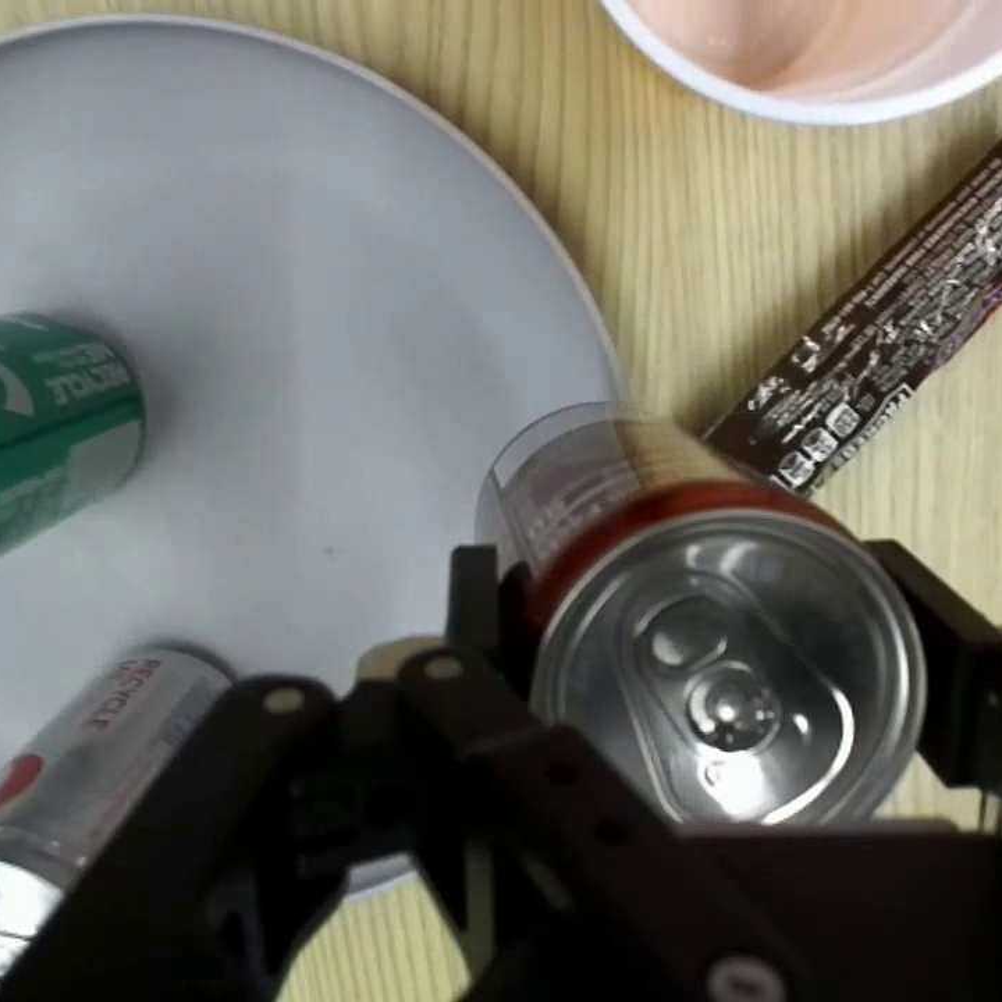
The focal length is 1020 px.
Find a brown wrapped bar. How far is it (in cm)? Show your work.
Position in the image: (915, 299)
Opposite edges: (874, 268), (957, 352)
Span in pixels = √((957 - 874)² + (352 - 268)²) = 118 px
Actual span ≈ 3.2 cm
Depth = focal length × actual span / span in pixels = 1020 × 3.2 / 118 = 27.7 cm
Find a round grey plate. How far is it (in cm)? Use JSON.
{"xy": [260, 209], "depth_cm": 28.2}
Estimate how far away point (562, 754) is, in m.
0.096
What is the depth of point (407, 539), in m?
0.303
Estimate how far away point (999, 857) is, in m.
0.090
